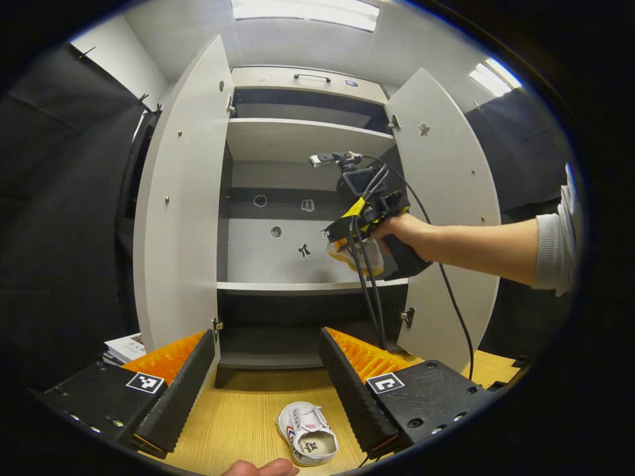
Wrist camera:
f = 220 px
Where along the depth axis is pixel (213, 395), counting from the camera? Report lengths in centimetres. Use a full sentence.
Measured from the camera, pixel (213, 395) is 29.4 centimetres away.
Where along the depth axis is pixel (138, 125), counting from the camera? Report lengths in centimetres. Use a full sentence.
Measured from the camera, pixel (138, 125) is 63.3 centimetres away.
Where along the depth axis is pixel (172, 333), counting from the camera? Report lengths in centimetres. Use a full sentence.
Measured from the camera, pixel (172, 333) is 16.5 centimetres away.
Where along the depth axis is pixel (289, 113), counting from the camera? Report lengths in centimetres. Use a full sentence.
Measured from the camera, pixel (289, 113) is 57.5 centimetres away.
